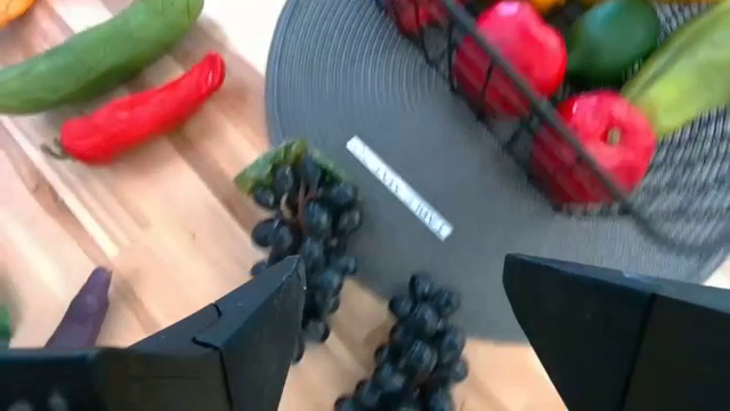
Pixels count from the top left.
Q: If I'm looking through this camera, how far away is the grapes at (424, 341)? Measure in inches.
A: The camera is 8.0in from the grapes at (424, 341).
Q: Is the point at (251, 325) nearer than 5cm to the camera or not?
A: Nope.
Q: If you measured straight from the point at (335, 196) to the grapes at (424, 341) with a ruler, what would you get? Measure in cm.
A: 9.9cm
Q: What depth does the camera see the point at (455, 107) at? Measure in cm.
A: Looks like 27.7cm.
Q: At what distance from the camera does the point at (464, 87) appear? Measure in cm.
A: Roughly 25.9cm from the viewpoint.
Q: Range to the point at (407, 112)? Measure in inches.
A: 10.9in from the camera.
